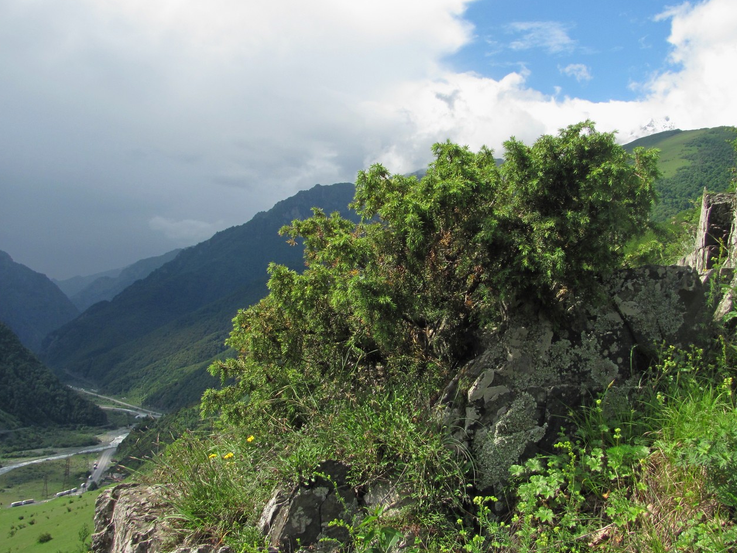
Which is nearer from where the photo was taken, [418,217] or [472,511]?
[472,511]

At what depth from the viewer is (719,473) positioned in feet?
12.2

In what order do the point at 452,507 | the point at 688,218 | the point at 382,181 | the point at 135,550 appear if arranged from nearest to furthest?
the point at 452,507 < the point at 135,550 < the point at 382,181 < the point at 688,218

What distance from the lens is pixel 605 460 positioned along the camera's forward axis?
4.54 metres

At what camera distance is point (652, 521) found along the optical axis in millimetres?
3763

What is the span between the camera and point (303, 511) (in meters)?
4.63

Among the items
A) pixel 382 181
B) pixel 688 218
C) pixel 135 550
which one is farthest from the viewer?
pixel 688 218

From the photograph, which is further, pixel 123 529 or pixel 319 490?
pixel 123 529

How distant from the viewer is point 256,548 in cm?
429

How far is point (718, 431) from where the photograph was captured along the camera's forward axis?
3.90 m

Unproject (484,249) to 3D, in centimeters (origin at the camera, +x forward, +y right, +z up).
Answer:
(561, 148, 35)

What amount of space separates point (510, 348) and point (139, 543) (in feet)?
17.2

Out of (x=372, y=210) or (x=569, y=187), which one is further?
(x=372, y=210)

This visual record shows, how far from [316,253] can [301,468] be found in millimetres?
4522

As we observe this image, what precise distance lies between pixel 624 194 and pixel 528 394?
280 cm

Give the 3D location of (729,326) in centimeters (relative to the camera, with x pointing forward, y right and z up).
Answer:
(535, 435, -60)

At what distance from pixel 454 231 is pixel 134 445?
5646 millimetres

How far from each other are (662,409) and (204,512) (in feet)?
17.3

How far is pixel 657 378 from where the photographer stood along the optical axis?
5.04 m

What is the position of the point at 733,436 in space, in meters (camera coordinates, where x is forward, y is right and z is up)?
(3.72, 3.05, -1.34)

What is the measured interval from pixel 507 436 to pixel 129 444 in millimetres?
6146

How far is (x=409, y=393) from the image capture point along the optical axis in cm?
578

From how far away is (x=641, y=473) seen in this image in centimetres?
432
